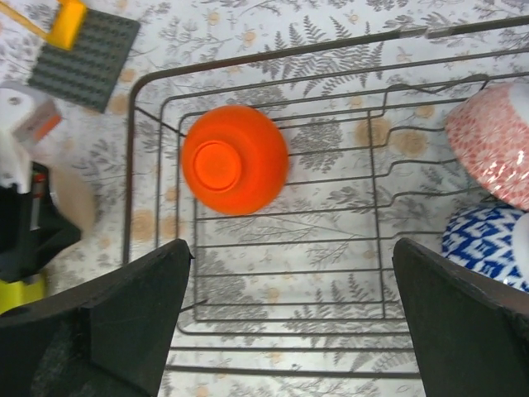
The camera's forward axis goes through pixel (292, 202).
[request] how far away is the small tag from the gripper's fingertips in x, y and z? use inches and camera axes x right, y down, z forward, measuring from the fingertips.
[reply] (-7.4, -3.0, 4.4)
